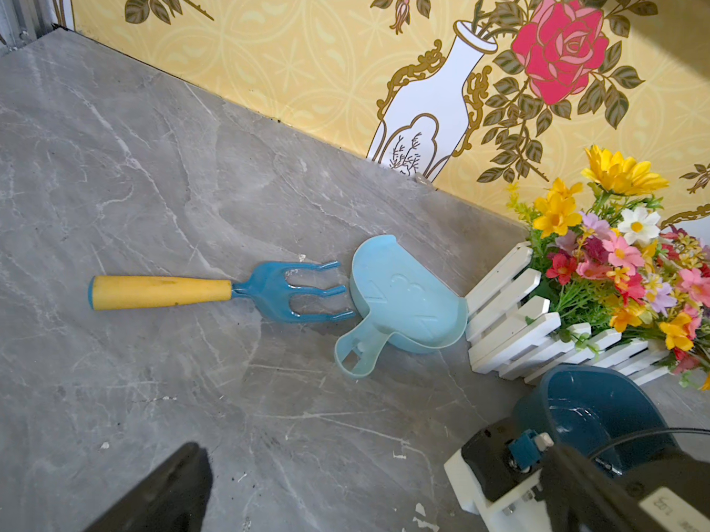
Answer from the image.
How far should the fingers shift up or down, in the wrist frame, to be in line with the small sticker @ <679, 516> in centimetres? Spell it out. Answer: three centimetres down
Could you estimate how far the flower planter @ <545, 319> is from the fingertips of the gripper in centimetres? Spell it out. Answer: twenty-six centimetres
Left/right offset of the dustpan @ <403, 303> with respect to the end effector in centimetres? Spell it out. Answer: four centimetres right
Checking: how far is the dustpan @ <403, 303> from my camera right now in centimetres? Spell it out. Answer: forty-one centimetres
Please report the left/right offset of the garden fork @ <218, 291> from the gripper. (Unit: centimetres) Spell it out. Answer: thirteen centimetres left
